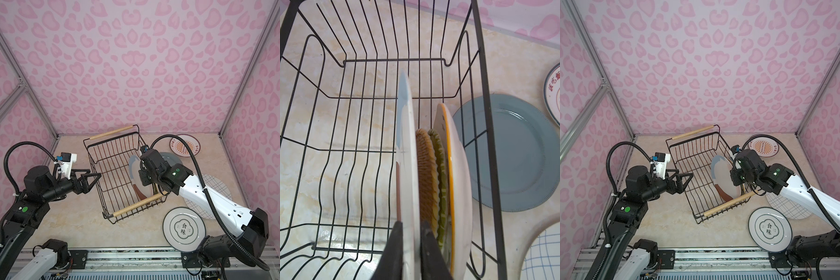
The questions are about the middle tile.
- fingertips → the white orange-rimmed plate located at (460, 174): 5 cm
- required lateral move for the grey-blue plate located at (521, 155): right
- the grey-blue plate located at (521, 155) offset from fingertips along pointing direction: 21 cm
